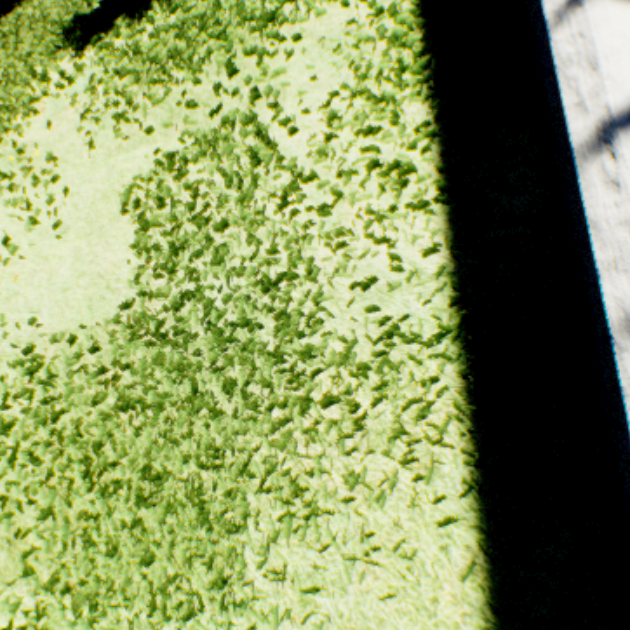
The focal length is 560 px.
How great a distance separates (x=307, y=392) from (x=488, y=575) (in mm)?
1290

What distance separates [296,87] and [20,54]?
5325 mm

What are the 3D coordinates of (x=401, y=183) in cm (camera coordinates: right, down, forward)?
(54, -88, 390)

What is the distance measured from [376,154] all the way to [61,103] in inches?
177

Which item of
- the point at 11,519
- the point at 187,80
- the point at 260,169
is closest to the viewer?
the point at 11,519

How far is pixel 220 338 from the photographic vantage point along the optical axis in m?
3.75

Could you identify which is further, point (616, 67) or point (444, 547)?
point (444, 547)

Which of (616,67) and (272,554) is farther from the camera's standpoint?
(272,554)

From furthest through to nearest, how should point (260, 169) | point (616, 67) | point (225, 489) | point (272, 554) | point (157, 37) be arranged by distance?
1. point (157, 37)
2. point (260, 169)
3. point (225, 489)
4. point (272, 554)
5. point (616, 67)

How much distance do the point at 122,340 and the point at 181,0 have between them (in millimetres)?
4736

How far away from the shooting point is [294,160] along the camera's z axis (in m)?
4.43

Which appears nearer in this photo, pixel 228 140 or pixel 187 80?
pixel 228 140

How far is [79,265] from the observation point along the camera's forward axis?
4.77 m

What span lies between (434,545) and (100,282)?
3.29 m

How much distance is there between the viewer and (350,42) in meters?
4.99

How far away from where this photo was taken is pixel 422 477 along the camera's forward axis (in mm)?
2964

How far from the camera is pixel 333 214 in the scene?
404 centimetres

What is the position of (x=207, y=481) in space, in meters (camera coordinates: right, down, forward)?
(-0.67, 1.02, 3.32)

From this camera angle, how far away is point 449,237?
363 centimetres

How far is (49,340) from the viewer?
4.35m

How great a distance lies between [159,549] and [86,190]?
3679mm

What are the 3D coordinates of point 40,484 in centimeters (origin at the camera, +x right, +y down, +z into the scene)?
(-194, 120, 364)

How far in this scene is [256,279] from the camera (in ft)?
12.7
